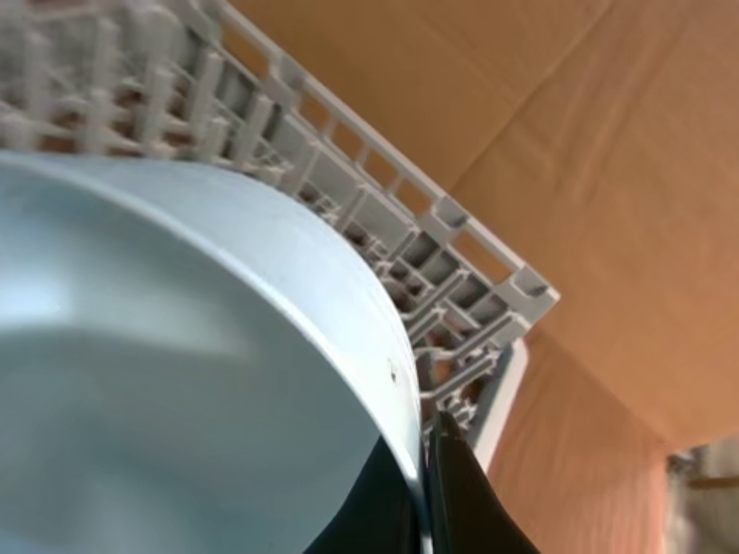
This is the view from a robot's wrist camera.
- How far away from the viewer does the surface at (x=564, y=400) sit?
- about 52.0 centimetres
- Tell me the distance from the camera to the surface at (x=445, y=360).
- about 44.8 centimetres
- Q: distance between the surface at (x=445, y=360) and the surface at (x=499, y=413)?
- about 6.5 centimetres
- Please tell me the depth of the surface at (x=254, y=83) as seen from the camera.
- about 46.3 centimetres
- Measured from the camera, is the surface at (x=322, y=202) farther than the surface at (x=464, y=368)? (Y/N)
- Y
- What's the camera depth reading for the surface at (x=499, y=413)?
- about 42.9 centimetres
